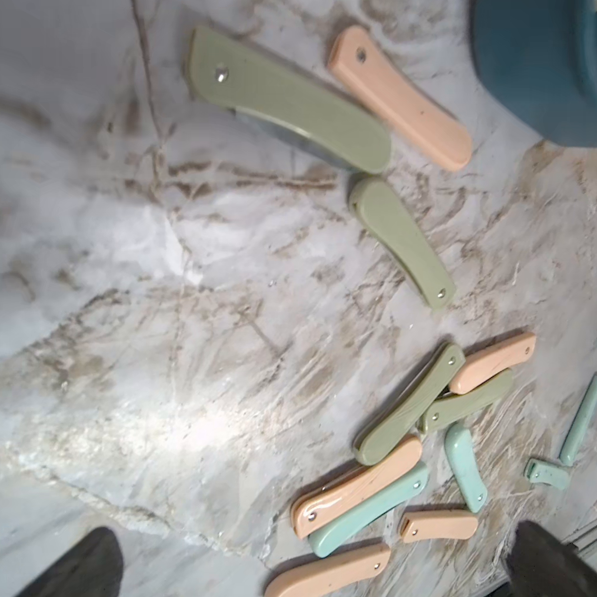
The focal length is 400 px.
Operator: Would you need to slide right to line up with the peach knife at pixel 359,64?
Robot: Yes
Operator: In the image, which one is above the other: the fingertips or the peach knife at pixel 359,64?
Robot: The peach knife at pixel 359,64
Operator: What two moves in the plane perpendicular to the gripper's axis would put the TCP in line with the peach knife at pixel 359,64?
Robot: Right 20 millimetres, then up 103 millimetres
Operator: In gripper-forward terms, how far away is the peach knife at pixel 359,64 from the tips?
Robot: 139 millimetres
